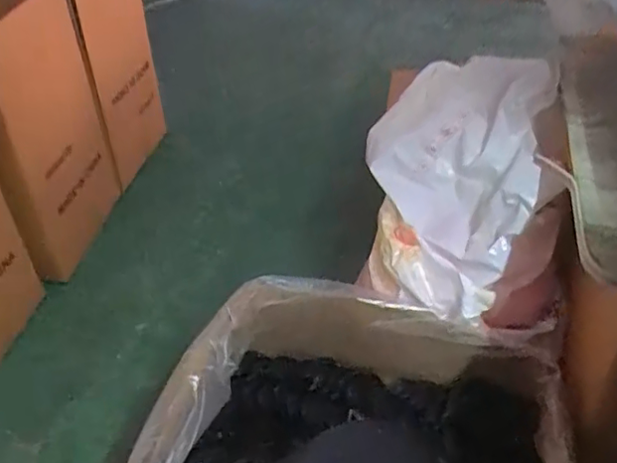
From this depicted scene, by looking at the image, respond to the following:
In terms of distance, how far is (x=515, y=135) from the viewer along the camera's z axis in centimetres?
96.1

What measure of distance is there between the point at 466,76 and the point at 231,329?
1.999 ft

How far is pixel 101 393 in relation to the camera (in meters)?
1.371

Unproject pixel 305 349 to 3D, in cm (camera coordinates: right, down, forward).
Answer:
(-0.5, 20.2, 104.7)

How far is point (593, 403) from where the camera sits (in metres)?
0.773

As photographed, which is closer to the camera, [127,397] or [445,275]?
[445,275]

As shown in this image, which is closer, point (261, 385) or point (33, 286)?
point (261, 385)

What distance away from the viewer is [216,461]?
0.917 meters

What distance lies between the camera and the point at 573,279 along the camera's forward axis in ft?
3.225

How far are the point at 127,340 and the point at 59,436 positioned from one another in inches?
12.14

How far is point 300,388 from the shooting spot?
100.8 cm

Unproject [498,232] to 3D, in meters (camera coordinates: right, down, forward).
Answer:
(0.290, 0.002, 0.933)

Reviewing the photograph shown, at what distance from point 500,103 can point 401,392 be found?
0.500 m

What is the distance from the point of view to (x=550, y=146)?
107.7 centimetres

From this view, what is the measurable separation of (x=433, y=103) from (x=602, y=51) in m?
0.277

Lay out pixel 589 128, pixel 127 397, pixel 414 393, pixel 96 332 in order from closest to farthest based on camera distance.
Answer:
1. pixel 589 128
2. pixel 414 393
3. pixel 127 397
4. pixel 96 332

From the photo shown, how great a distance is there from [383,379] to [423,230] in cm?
26.5

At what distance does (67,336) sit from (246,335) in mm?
692

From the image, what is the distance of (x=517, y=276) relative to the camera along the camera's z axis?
0.937 meters

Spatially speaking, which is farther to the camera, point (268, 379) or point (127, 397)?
point (127, 397)

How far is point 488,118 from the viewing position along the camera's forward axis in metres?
1.017

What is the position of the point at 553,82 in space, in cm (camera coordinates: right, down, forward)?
(40.6, -24.6, 101.1)

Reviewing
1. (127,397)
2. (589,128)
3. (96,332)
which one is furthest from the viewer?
(96,332)
